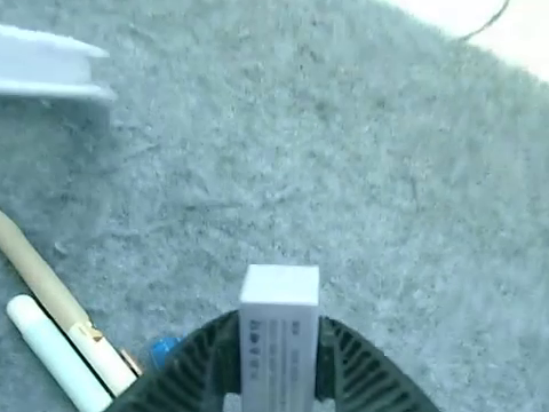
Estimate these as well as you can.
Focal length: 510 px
The actual distance between the point at (178, 229) and the point at (42, 355) is close to 3 inches.
The actual distance between the point at (65, 296) and the point at (523, 95) is close to 9 inches.
The actual distance between the point at (535, 80) and the point at (527, 298) is close to 4 inches.
In camera coordinates, the point at (65, 296) has a depth of 9 inches.
